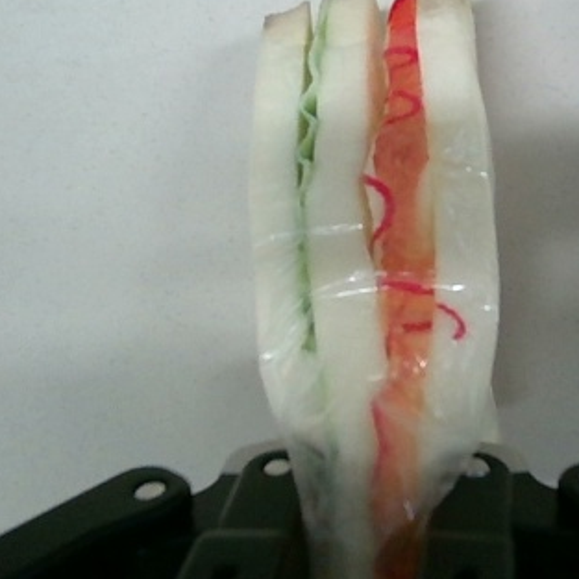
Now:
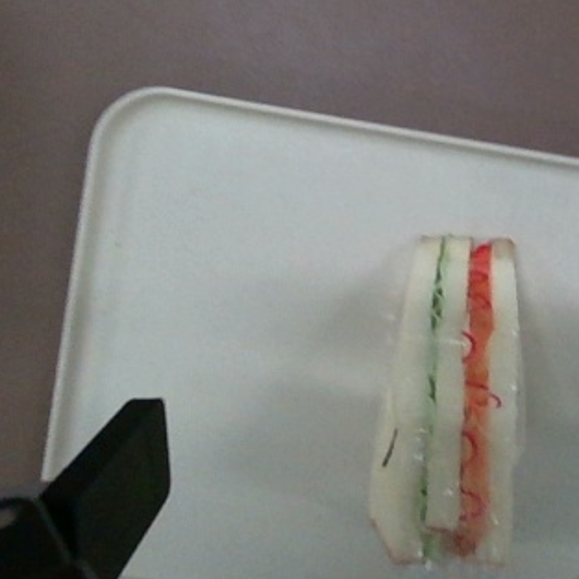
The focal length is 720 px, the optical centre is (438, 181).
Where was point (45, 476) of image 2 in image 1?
out of view
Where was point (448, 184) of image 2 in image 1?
out of view
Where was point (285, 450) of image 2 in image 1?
[225, 448]
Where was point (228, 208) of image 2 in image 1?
out of view
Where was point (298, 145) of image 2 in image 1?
out of view
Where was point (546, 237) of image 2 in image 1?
out of view
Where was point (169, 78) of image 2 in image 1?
out of view
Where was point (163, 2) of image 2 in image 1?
out of view
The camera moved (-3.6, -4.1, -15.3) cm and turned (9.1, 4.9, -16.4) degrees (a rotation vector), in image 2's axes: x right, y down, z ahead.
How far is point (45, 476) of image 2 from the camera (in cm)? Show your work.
Same point in image 1: out of view, so can't triangulate
Depth by eye: about 35.7 cm
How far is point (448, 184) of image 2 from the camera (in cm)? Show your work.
Same point in image 1: out of view, so can't triangulate
Depth by eye: about 35.5 cm
